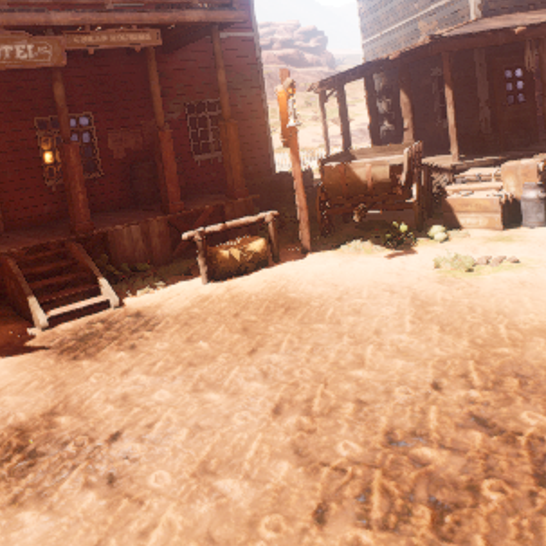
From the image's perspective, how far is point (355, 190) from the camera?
10621 mm

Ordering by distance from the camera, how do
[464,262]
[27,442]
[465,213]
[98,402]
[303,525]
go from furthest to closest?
[465,213] → [464,262] → [98,402] → [27,442] → [303,525]

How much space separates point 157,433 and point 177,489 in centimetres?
83

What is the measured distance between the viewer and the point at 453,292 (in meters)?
7.85

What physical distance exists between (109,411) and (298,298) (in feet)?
11.7

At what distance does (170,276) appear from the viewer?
1031 centimetres

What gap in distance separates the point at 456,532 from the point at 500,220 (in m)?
8.16

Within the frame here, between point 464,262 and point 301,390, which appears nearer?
point 301,390

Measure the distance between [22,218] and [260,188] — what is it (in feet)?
22.5

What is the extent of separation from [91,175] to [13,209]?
194 cm

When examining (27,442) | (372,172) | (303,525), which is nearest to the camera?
(303,525)

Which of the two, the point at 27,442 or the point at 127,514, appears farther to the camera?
the point at 27,442

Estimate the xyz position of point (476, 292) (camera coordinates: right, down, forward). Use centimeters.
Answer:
(247, 19, 776)

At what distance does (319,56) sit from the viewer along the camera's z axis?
65.9m

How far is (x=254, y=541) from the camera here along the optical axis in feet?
12.0

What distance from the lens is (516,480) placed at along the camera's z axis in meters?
4.09

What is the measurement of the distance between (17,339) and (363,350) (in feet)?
15.3

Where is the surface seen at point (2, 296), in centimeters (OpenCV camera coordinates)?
(-468, 40, 950)

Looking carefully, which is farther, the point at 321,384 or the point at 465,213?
the point at 465,213

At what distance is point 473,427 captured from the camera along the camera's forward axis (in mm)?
4721

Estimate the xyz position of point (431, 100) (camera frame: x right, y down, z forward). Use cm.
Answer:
(462, -525, 1759)

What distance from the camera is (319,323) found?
723 cm

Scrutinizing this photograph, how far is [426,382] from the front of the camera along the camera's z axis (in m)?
5.48
